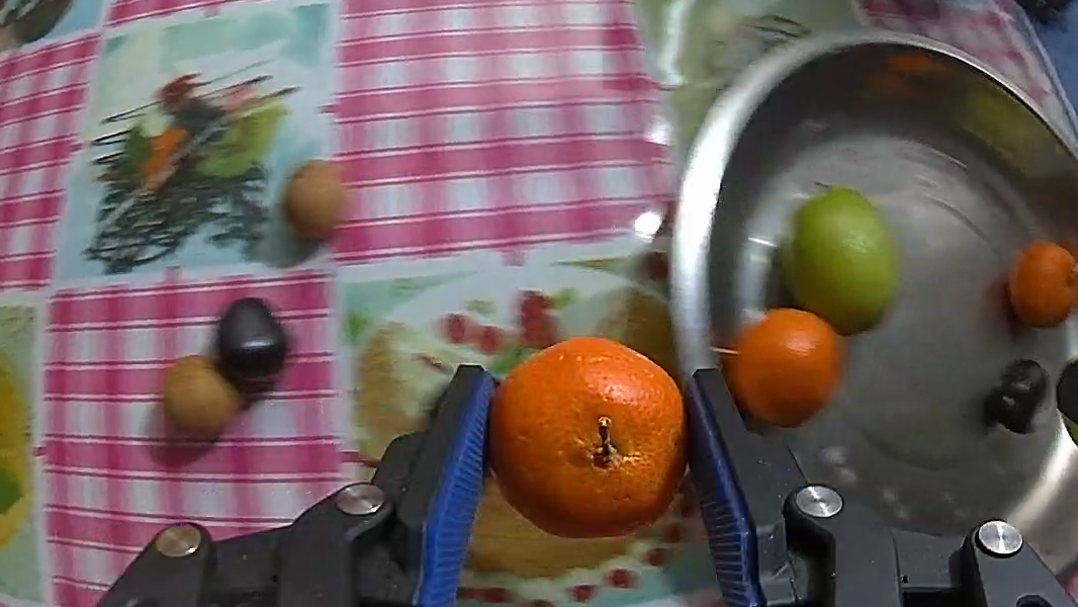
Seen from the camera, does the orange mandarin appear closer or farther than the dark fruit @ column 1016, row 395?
closer
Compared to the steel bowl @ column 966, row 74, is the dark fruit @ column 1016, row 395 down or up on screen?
down
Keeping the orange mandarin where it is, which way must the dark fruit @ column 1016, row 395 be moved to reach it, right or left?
left
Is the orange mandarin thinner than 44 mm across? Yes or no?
yes
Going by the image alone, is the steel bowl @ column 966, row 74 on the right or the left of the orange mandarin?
right
